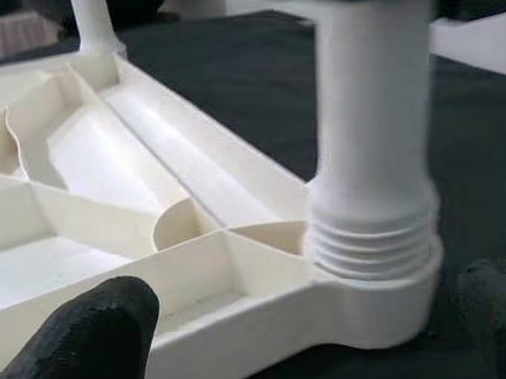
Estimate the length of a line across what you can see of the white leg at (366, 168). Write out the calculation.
Real span ≈ 3.9 cm
Endpoints: (317, 170), (427, 167)
Apparent span = sqrt((427 - 317)^2 + (170 - 167)^2) = 110 px
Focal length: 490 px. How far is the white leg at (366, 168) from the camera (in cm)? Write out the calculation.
Distance from the camera = focal length * real span / apparent span = 490 * 3.9 / 110 = 17.4 cm
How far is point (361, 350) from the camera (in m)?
0.215
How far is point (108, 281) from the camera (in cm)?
9.3
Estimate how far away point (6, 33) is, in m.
1.150
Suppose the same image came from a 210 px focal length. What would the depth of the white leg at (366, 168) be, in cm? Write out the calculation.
Distance from the camera = focal length * real span / apparent span = 210 * 3.9 / 110 = 7.4 cm
